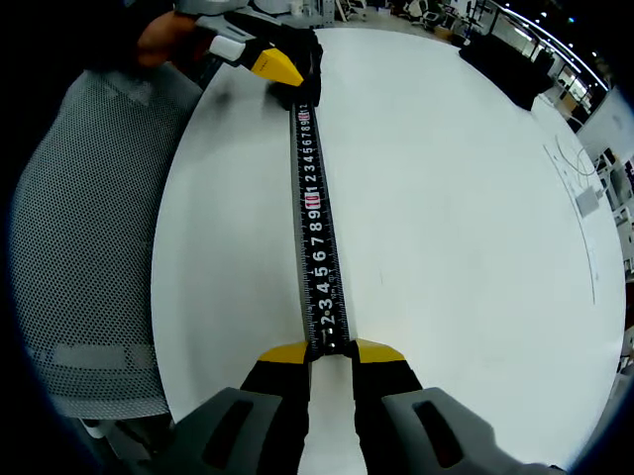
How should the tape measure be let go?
Retract it slowly, without letting it snap back.
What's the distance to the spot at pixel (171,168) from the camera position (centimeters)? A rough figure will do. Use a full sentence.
The distance from the camera to the spot at pixel (171,168) comes out to 18 cm.
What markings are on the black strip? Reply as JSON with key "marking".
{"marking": "white numbers and graduation lines, with some numbers in red boxes"}
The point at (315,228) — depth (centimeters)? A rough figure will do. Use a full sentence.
Relative to the camera, the point at (315,228) sits at a depth of 14 cm.
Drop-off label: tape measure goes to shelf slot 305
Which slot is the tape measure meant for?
The tape measure is meant for slot 305.
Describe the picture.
A gripper with yellow tips holds the end of a black measuring tape stretched across a white table, with a grey mesh chair to the left and an office-like room behind.
